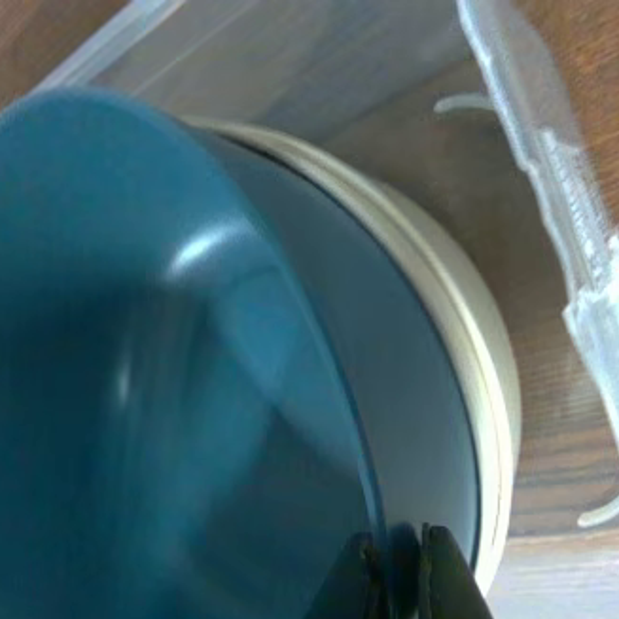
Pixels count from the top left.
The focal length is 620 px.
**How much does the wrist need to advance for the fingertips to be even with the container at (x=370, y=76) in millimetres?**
The approach depth from the fingertips to the container at (x=370, y=76) is about 150 millimetres.

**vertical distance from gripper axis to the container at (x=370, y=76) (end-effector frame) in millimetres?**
Measured in the wrist cam image, the container at (x=370, y=76)'s vertical distance from the end effector's aim line is 66 millimetres up.

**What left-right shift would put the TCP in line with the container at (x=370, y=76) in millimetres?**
The lateral offset of the container at (x=370, y=76) from the gripper fingertips is 5 millimetres to the left.

